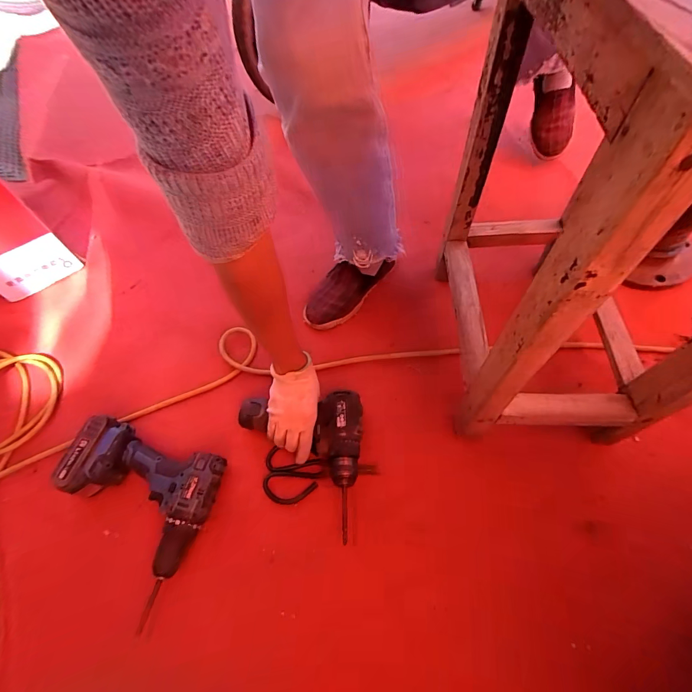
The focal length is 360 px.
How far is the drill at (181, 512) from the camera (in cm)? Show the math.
Endpoints: (226, 467), (143, 612)
True size ≈ 23.9 cm
Apparent size = √((226 − 143)² + (612 − 467)²) = 167 px
Distance = focal length × true size ÷ apparent size = 360 × 23.9 ÷ 167 = 51.5 cm
